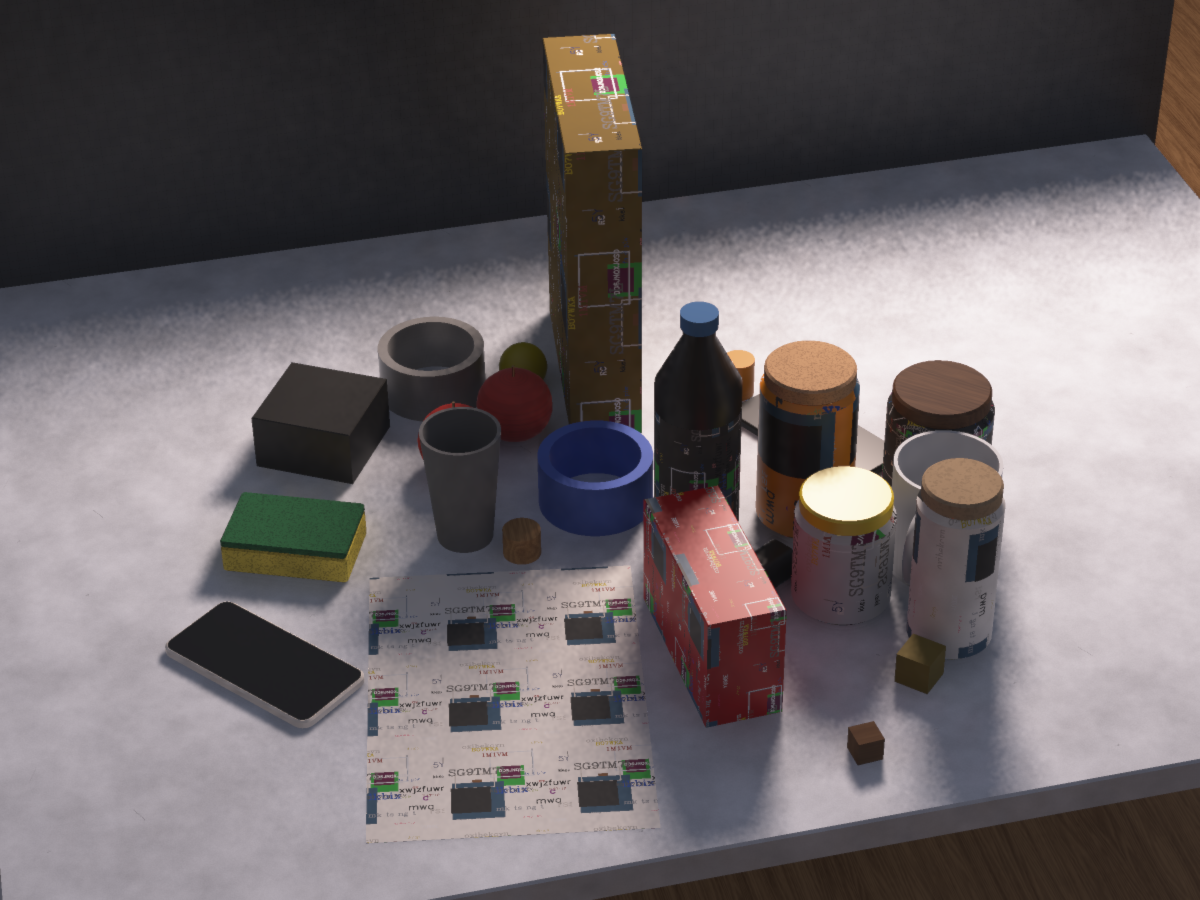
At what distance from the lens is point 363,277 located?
2424mm

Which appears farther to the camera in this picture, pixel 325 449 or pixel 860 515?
pixel 325 449

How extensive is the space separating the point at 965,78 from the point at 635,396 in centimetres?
57.1

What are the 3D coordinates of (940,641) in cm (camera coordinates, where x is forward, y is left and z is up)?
(196.3, -26.0, -14.6)

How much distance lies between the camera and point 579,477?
2170 mm

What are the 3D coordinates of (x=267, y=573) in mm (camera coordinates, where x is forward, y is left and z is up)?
(2067, 267, -99)

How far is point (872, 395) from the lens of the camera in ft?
7.42

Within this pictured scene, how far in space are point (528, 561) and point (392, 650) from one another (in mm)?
147

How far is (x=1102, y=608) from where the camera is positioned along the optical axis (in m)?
2.03

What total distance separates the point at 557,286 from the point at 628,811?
0.57 m

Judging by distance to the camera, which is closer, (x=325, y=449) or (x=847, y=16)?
(x=325, y=449)

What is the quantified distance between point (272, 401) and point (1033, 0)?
2.840 ft

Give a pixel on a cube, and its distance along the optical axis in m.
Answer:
(865, 743), 1.875 m

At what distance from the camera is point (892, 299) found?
2384 mm

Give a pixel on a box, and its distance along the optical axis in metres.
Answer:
[321,422], 2.149 metres

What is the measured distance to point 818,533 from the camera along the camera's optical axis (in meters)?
1.97

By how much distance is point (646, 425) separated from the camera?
87.75 inches

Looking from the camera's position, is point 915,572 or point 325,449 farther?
point 325,449

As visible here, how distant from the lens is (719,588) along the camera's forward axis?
1.89m
